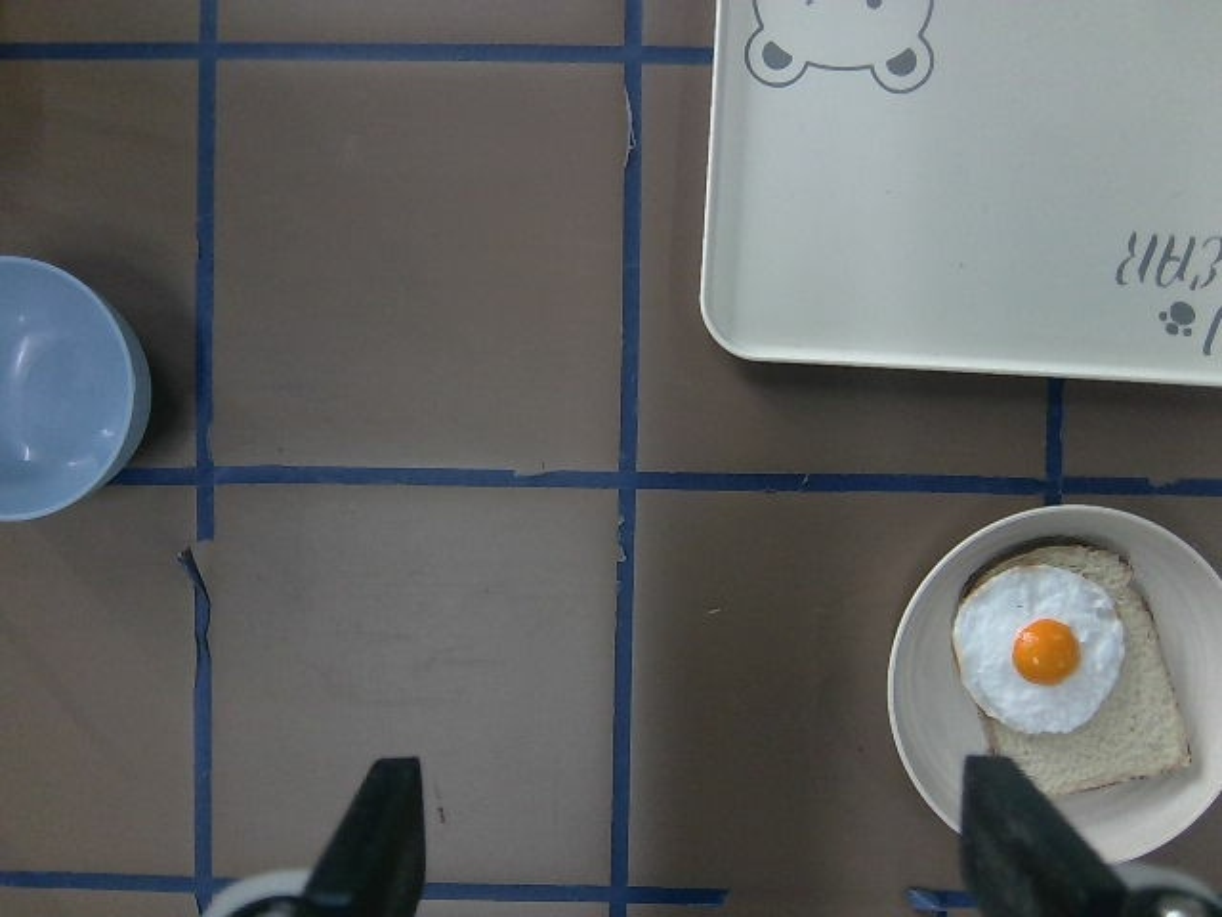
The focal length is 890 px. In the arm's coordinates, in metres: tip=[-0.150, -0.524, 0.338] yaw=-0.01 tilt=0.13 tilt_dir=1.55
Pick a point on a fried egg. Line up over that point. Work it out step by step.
Fried egg: at (1037, 631)
Going straight down, the gripper lands at: (643, 573)
Gap right in the image ≈ 0.209 m
Gap up in the image ≈ -0.031 m
Image right, in the arm's axes = (cos(yaw), sin(yaw)) = (cos(-0.01), sin(-0.01)) = (1.000, -0.010)
Image up, in the arm's axes = (-sin(yaw), cos(yaw)) = (0.010, 1.000)
Move = gap right · image right + gap up · image up = 0.209 · (1.000, -0.010) + (-0.031) · (0.010, 1.000) = (0.209, -0.033) m
New position = tip + move = (-0.150, -0.524) + (0.209, -0.033) = (0.059, -0.557) m
Distance to move = √(0.209² + (-0.033)²) = 0.212 m
Lined up before the move (within 0.02 m)? 0.212 ≥ 0.02, so no
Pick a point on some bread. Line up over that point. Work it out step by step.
Bread: at (1135, 736)
Going straight down, the gripper lands at: (643, 573)
Gap right in the image ≈ 0.267 m
Gap up in the image ≈ -0.091 m
Image right, in the arm's axes = (cos(yaw), sin(yaw)) = (cos(-0.01), sin(-0.01)) = (1.000, -0.010)
Image up, in the arm's axes = (-sin(yaw), cos(yaw)) = (0.010, 1.000)
Move = gap right · image right + gap up · image up = 0.267 · (1.000, -0.010) + (-0.091) · (0.010, 1.000) = (0.266, -0.094) m
New position = tip + move = (-0.150, -0.524) + (0.266, -0.094) = (0.116, -0.618) m
Distance to move = √(0.266² + (-0.094)²) = 0.282 m
Lined up before the move (within 0.02 m)? 0.282 ≥ 0.02, so no
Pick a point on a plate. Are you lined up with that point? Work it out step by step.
Plate: at (1135, 816)
Going straight down, the gripper lands at: (643, 573)
Gap right in the image ≈ 0.268 m
Gap up in the image ≈ -0.137 m
Image right, in the arm's axes = (cos(yaw), sin(yaw)) = (cos(-0.01), sin(-0.01)) = (1.000, -0.010)
Image up, in the arm's axes = (-sin(yaw), cos(yaw)) = (0.010, 1.000)
Move = gap right · image right + gap up · image up = 0.268 · (1.000, -0.010) + (-0.137) · (0.010, 1.000) = (0.267, -0.140) m
New position = tip + move = (-0.150, -0.524) + (0.267, -0.140) = (0.117, -0.664) m
Distance to move = √(0.267² + (-0.140)²) = 0.301 m
Lined up (within 0.02 m)? 0.301 ≥ 0.02, so no
